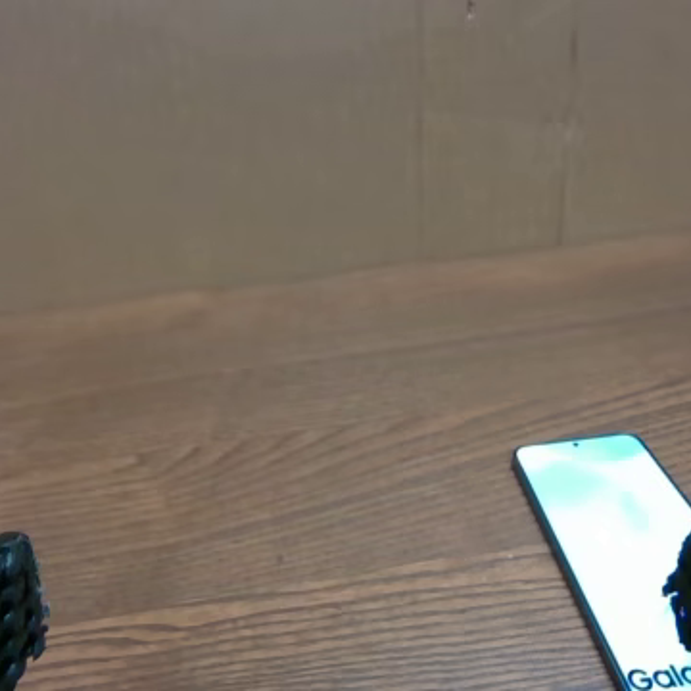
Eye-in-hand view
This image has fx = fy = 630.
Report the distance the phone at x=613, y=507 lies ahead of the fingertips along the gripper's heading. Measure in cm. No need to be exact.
Roughly 18 cm.
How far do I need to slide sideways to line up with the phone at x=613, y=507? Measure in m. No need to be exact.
Best guess: 0.14 m right.
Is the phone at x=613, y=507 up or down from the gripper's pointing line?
The gripper should go down.
